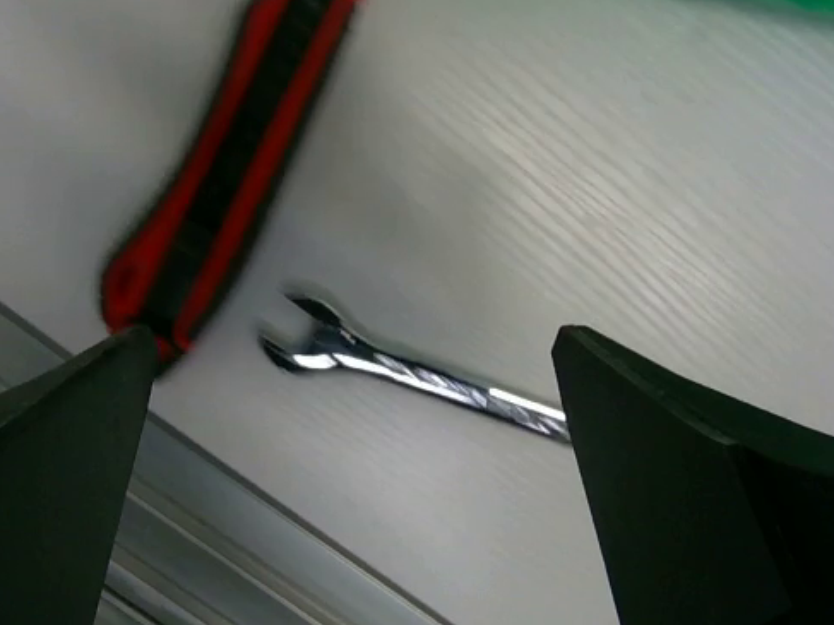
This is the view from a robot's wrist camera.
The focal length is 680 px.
how much left or right till im lined up with the silver open-end wrench at (405, 372)

right 0.7 inches

Still short of the silver open-end wrench at (405, 372) after the jaws advance 2.9 inches straight ahead? Answer yes or no.

no

distance gripper fingertips→the red-handled knife at (242, 154)?

3.1 inches

